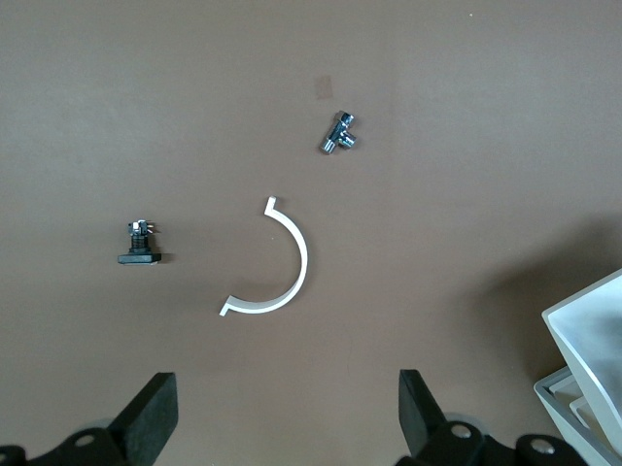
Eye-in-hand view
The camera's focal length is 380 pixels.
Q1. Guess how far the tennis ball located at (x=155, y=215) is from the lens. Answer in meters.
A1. No tennis ball in view.

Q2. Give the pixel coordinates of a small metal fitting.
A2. (x=340, y=133)

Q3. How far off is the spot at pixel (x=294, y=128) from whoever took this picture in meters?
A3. 0.523

